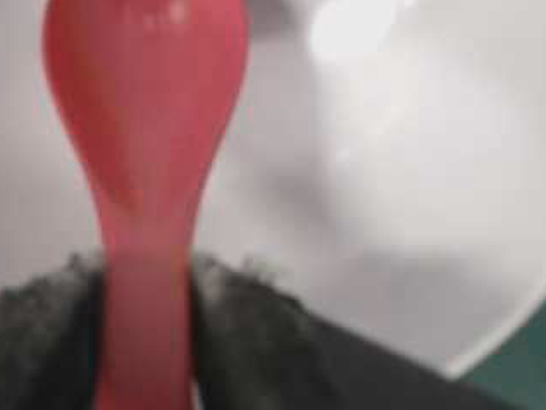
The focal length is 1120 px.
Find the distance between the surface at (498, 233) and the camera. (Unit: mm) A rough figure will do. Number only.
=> 189
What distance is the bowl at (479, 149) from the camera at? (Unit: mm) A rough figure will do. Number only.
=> 201
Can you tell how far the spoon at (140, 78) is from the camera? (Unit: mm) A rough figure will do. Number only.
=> 175
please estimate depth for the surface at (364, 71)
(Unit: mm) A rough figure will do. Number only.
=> 223
